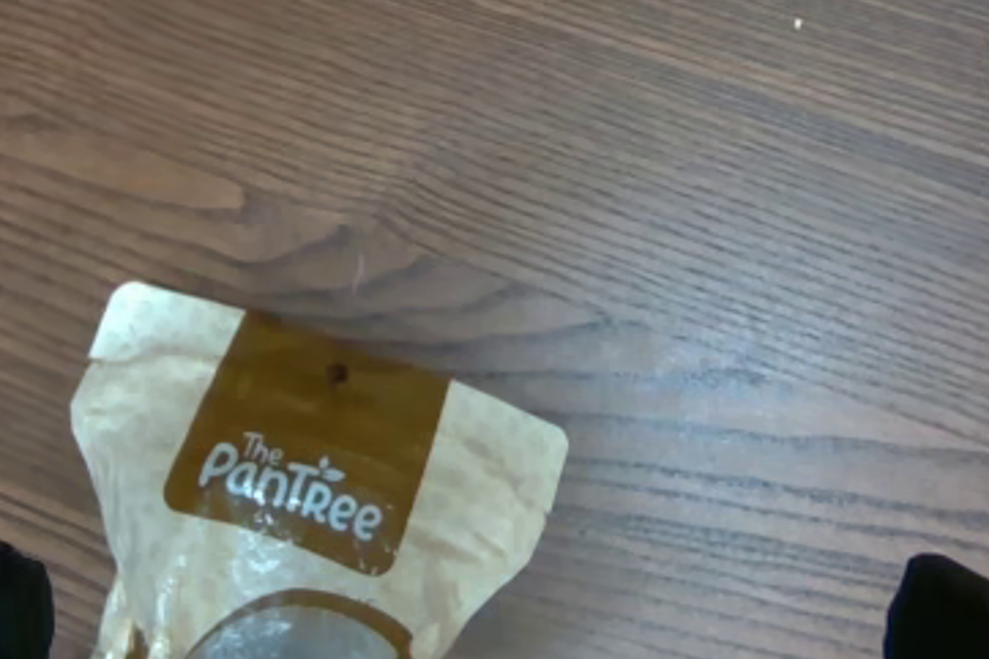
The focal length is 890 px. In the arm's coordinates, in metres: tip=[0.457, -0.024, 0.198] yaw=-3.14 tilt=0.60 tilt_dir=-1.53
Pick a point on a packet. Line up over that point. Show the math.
Packet: at (326, 485)
Going straight down, the gripper lands at: (471, 476)
Gap right in the image ≈ -0.041 m
Gap up in the image ≈ -0.002 m
Image right, in the arm's axes = (cos(yaw), sin(yaw)) = (cos(-3.14), sin(-3.14)) = (-1.000, -0.002)
Image up, in the arm's axes = (-sin(yaw), cos(yaw)) = (0.002, -1.000)
Move = gap right × image right + gap up × image up = -0.041 × (-1.000, -0.002) + (-0.002) × (0.002, -1.000) = (0.041, 0.002) m
Target = tip + move = (0.457, -0.024) + (0.041, 0.002) = (0.498, -0.022) m
Distance to move = √(0.041² + 0.002²) = 0.041 m
Lined up before moving (within 0.02 m)? 0.041 ≥ 0.02, so no
